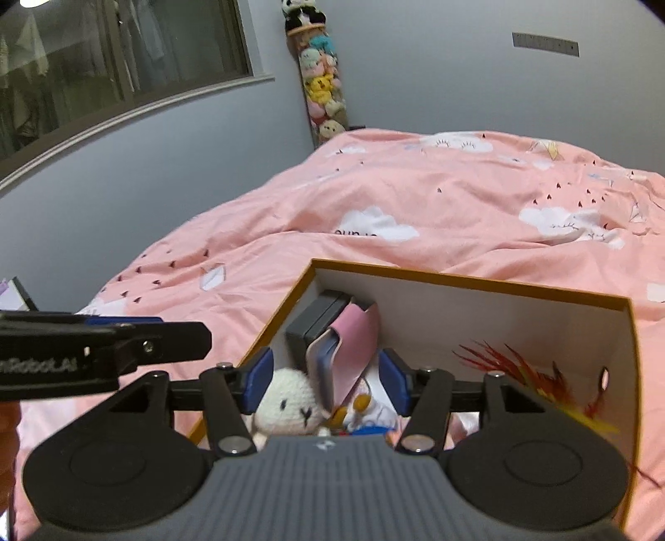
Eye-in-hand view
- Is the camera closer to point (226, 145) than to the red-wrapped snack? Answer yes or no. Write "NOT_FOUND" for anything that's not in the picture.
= NOT_FOUND
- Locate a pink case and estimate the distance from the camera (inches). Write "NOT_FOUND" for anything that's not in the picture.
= (358, 333), 10.9 in
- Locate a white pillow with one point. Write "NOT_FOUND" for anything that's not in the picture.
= NOT_FOUND
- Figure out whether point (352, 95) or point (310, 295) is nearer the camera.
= point (310, 295)
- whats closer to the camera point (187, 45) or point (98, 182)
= point (98, 182)
